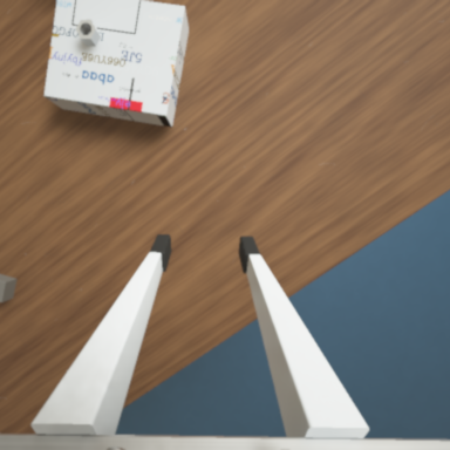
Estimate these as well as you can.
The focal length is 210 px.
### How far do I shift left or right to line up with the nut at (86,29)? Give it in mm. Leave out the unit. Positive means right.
-131

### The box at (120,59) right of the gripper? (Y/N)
N

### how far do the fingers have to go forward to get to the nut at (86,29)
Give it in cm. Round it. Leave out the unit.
18

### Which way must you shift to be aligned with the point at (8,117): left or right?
left

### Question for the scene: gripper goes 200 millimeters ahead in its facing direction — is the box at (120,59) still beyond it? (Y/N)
N

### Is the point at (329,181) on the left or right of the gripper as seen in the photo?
right

